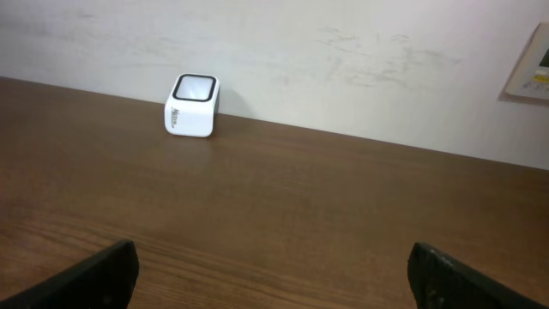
How far from the camera would you say pixel (364, 137) is (centimetres)?
About 62.4 cm
Estimate the distance between the camera and pixel (280, 128). In centimetres, please.
About 62.1 cm
Depth-wise, which is further back, pixel (210, 95) or pixel (334, 222)?
Pixel (210, 95)
Let me know the depth of pixel (196, 283). In centimetres, please.
About 27.0 cm
